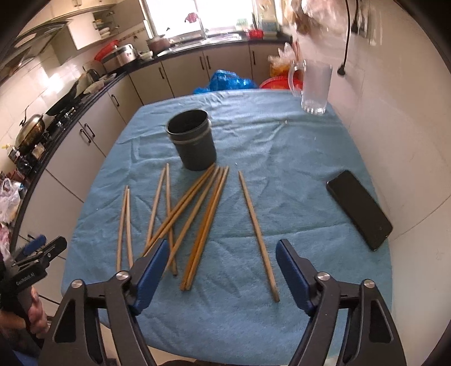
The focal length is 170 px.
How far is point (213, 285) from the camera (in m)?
0.23
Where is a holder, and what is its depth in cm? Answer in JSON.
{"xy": [194, 141], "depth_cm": 28.4}
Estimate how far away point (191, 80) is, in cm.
125.2
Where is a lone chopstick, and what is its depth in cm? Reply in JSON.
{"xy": [258, 234], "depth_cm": 25.8}
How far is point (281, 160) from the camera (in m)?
0.33
